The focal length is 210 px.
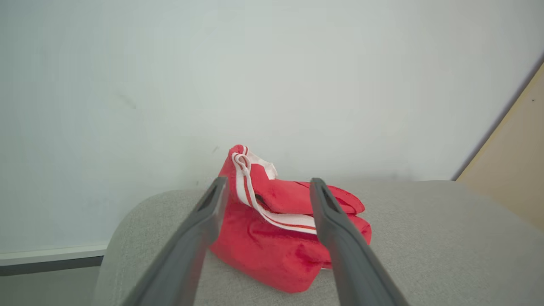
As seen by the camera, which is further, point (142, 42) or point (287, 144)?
point (287, 144)

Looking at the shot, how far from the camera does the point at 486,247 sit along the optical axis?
325 mm

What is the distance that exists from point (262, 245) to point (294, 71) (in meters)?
0.349

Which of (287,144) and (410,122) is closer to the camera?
(287,144)

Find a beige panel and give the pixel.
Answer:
(510, 170)

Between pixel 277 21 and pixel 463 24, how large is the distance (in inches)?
18.80

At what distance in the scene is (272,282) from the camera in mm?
189

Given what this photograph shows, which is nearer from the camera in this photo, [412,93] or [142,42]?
[142,42]

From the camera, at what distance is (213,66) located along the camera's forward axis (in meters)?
0.356

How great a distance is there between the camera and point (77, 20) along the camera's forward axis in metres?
0.262

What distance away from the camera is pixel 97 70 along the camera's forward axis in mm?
302

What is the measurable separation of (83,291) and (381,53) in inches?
33.68

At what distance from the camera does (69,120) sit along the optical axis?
32.4 centimetres

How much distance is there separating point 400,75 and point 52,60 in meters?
0.674

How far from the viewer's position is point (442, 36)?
0.467 meters

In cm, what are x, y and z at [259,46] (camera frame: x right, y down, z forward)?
(-2.1, -21.7, 36.2)

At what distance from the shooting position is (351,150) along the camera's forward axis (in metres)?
0.594

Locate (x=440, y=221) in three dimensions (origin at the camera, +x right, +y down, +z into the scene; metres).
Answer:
(0.310, 0.094, 0.367)
